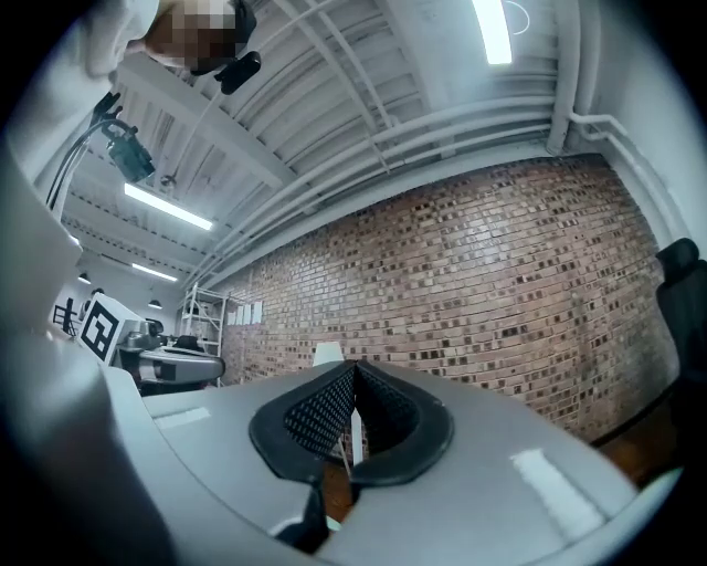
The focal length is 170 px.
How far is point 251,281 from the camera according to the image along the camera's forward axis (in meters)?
2.325

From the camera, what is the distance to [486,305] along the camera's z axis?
0.893 meters

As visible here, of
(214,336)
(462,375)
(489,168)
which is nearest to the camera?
(462,375)

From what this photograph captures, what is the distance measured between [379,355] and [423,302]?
1.604 feet

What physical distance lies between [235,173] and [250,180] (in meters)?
0.204

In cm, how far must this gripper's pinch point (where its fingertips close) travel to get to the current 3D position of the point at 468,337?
109.3

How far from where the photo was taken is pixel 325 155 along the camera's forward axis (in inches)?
61.69

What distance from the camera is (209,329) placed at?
271.7 cm

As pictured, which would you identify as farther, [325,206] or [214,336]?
[214,336]

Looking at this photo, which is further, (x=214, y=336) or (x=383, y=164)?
(x=214, y=336)

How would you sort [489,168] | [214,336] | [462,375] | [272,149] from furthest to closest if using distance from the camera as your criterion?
[214,336], [272,149], [489,168], [462,375]

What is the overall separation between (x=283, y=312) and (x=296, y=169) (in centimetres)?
167.3

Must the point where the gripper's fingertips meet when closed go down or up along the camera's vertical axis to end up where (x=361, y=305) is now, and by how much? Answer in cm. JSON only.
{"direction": "down", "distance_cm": 14.2}

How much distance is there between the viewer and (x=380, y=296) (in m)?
1.259

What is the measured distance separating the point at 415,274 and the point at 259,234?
2.077 meters

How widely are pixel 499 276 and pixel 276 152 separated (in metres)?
2.329

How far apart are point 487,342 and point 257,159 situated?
2.421 metres

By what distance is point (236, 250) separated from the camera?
2400mm

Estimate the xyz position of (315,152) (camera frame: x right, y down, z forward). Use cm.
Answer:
(-45.5, -140.0, 152.1)

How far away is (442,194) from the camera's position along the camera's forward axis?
4.074ft

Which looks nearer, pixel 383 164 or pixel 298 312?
pixel 383 164

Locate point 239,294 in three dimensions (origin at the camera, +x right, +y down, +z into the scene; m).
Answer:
(-1.962, 0.224, 2.436)

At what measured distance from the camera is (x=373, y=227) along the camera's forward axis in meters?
1.481

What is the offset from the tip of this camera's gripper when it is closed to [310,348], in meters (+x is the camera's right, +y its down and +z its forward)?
(-0.415, 0.564, 1.326)

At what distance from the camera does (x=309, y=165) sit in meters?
1.670

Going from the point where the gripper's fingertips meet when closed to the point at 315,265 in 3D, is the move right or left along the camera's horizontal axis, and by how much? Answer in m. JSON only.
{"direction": "left", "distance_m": 0.428}

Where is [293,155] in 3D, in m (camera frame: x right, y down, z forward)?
(-0.702, -1.380, 1.514)
